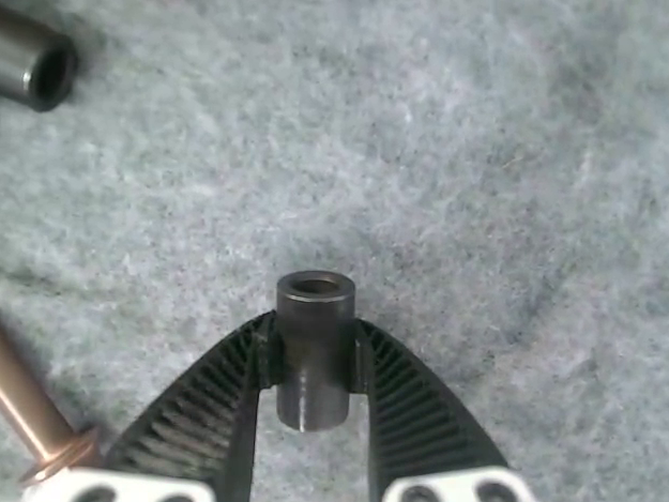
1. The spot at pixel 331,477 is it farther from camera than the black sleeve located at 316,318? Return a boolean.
true
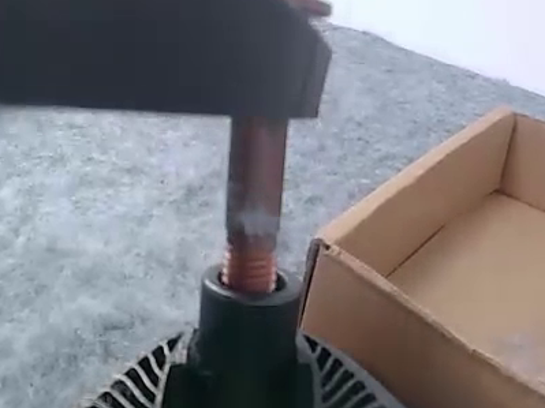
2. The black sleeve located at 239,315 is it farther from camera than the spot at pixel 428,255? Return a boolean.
false
